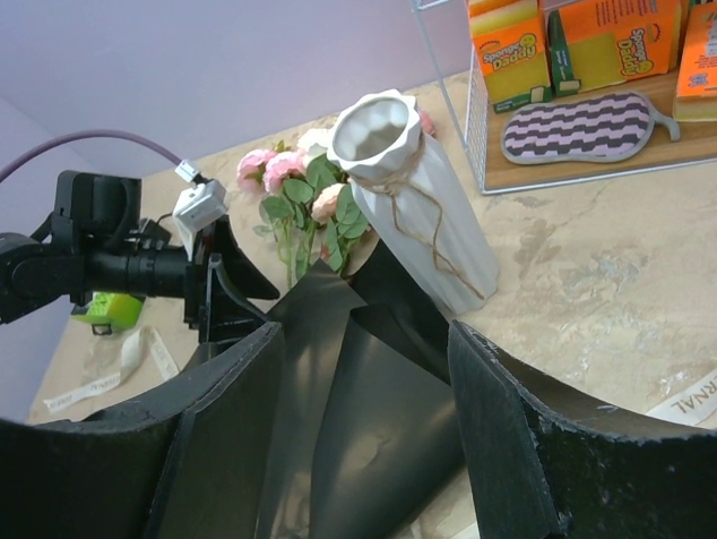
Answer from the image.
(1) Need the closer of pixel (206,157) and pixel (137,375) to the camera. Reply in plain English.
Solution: Pretty sure it's pixel (137,375).
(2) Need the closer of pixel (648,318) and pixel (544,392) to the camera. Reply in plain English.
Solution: Pretty sure it's pixel (544,392).
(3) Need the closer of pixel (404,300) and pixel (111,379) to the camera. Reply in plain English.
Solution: Pretty sure it's pixel (404,300).
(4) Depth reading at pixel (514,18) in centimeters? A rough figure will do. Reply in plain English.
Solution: About 46 cm.
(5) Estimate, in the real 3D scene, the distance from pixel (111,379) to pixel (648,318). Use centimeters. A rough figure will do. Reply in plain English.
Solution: That's roughly 71 cm.
